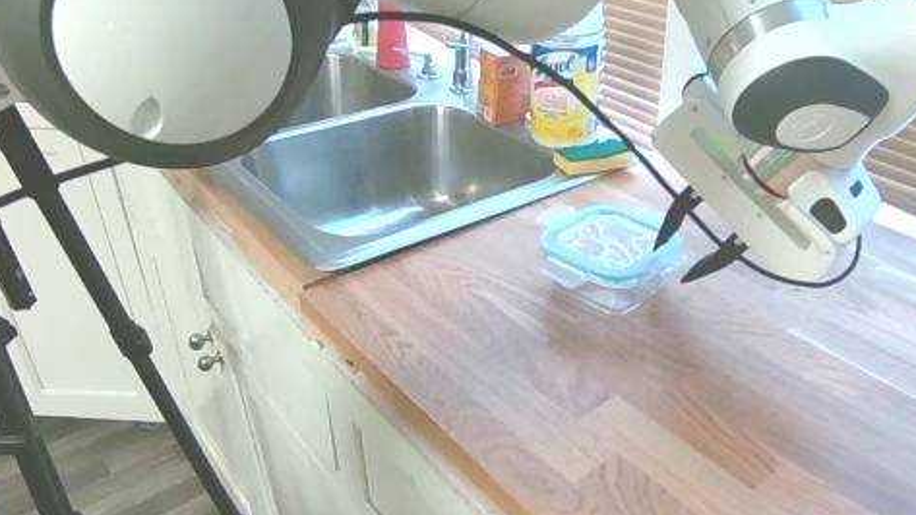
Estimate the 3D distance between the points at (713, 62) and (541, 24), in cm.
19.7
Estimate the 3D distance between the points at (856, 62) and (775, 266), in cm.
23.0
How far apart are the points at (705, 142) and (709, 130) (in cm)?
1.2
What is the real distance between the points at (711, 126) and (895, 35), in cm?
18.7
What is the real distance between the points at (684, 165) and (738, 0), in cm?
20.5
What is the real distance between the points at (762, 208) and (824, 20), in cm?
20.4
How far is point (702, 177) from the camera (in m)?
0.683
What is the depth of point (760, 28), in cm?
49.1
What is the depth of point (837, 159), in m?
0.577
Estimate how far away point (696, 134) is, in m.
0.671
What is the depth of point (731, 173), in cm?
66.2
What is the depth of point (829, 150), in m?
0.531
